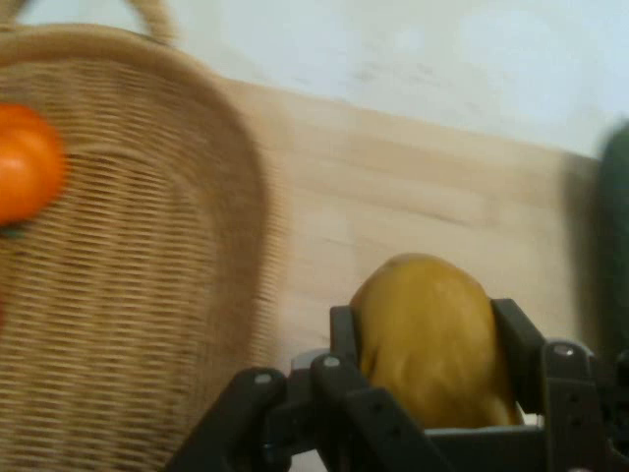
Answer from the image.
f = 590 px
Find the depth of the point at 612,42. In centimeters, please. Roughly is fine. roughly 43 cm
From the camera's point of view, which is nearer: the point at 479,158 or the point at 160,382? the point at 160,382
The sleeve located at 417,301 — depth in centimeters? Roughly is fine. no sleeve in this image
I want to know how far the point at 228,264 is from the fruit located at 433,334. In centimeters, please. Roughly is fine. roughly 21 cm
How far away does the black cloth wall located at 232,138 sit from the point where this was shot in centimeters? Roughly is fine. black cloth wall not visible
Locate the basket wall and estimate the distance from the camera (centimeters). 147,295, 36 cm
